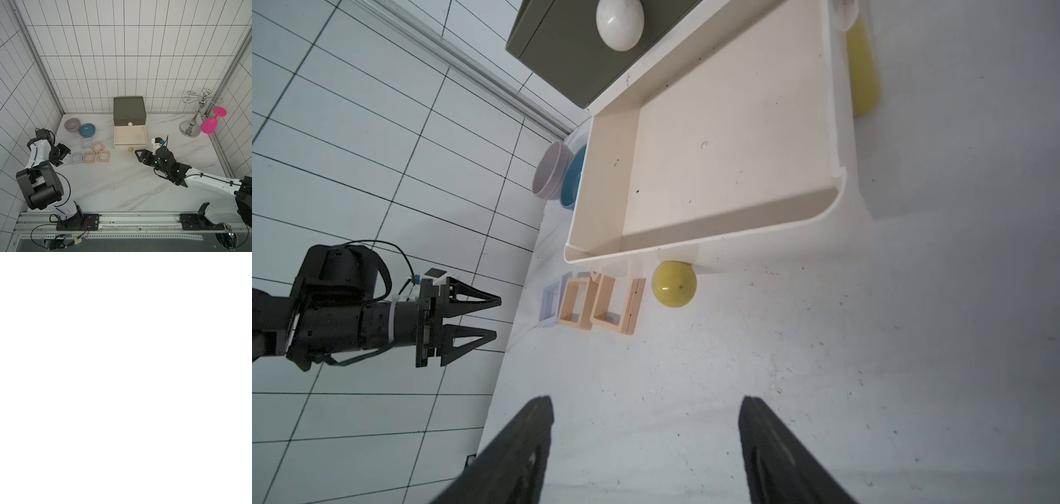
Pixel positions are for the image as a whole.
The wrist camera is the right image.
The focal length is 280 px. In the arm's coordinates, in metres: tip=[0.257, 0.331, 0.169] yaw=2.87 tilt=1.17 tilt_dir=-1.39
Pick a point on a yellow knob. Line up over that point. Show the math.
Yellow knob: at (673, 284)
Spot straight below the gripper: (811, 420)
Gap right in the image ≈ -0.026 m
Gap up in the image ≈ 0.066 m
Image right, in the arm's axes = (cos(yaw), sin(yaw)) = (cos(2.87), sin(2.87)) = (-0.963, 0.268)
Image up, in the arm's axes = (-sin(yaw), cos(yaw)) = (-0.268, -0.963)
Move = gap right × image right + gap up × image up = -0.026 × (-0.963, 0.268) + 0.066 × (-0.268, -0.963) = (0.007, -0.071) m
New position = tip + move = (0.257, 0.331) + (0.007, -0.071) = (0.264, 0.260) m
Distance to move = √(0.007² + (-0.071)²) = 0.071 m
Lined up to begin with (within 0.02 m)? 0.071 ≥ 0.02, so no
